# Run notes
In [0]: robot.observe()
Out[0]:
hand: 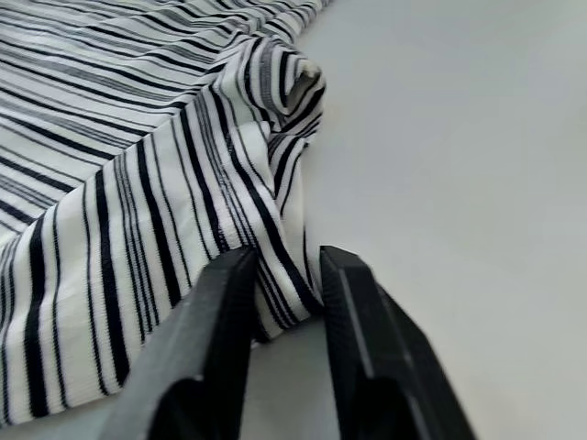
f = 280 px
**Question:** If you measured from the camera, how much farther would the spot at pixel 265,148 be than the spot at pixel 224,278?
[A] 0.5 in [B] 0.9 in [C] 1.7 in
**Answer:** C

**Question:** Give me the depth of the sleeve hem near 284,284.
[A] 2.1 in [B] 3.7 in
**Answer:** B

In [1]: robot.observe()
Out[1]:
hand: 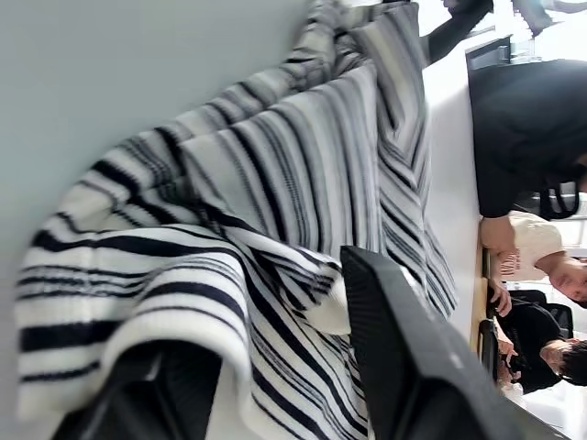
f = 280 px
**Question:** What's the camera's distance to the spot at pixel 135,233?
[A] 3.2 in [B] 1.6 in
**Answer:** A

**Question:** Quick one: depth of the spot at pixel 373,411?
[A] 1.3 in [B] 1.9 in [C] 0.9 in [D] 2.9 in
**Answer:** D

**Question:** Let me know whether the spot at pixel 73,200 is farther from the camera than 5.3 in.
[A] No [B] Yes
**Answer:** A

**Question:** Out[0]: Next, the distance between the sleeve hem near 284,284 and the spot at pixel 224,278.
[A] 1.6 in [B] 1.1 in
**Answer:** B

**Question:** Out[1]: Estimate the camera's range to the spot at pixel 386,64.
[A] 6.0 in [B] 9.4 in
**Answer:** A

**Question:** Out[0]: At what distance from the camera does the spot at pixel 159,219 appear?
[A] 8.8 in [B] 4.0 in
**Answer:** B

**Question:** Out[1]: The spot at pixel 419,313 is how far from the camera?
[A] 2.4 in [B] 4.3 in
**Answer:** A

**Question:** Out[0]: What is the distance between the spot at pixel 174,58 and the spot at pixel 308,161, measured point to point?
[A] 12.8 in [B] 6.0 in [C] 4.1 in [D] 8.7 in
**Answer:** C

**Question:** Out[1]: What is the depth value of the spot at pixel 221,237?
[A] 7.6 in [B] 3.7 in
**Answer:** B

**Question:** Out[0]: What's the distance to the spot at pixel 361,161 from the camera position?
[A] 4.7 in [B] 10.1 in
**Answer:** A

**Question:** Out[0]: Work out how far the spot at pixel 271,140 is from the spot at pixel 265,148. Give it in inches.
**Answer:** 0.3 in

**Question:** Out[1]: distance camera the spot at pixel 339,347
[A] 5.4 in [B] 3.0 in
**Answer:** A

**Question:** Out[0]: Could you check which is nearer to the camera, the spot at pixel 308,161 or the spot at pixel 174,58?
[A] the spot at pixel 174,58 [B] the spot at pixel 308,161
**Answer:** B

